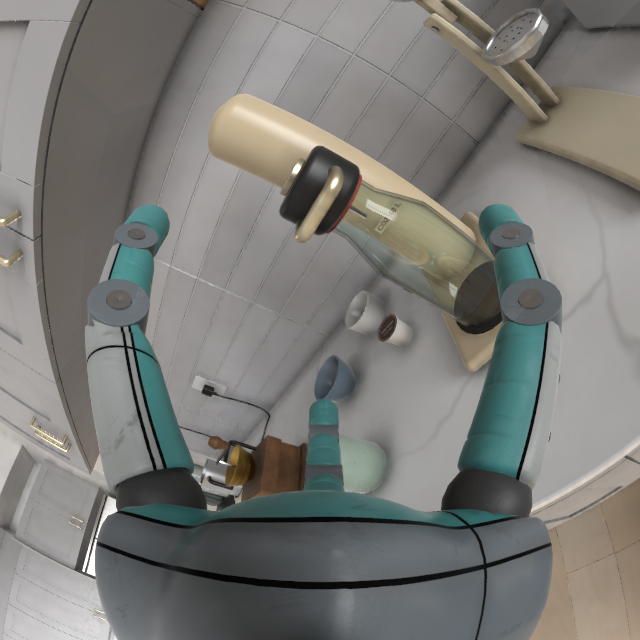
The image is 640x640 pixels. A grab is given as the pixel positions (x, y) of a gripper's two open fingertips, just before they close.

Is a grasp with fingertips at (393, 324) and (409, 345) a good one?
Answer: Yes

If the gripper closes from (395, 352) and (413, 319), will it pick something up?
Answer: Yes

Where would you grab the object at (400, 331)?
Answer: [[391, 353], [410, 315]]

